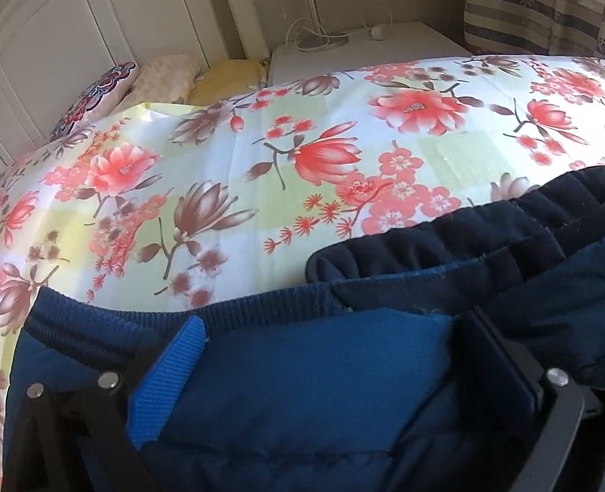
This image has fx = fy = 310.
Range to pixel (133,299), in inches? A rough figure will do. 7 in
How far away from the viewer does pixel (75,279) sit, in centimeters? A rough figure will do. 20 cm
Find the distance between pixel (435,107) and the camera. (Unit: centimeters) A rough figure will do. 22 cm
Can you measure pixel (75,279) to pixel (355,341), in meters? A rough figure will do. 0.23 m
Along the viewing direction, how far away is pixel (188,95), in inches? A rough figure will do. 29 in
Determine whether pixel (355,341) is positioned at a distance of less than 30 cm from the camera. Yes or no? yes
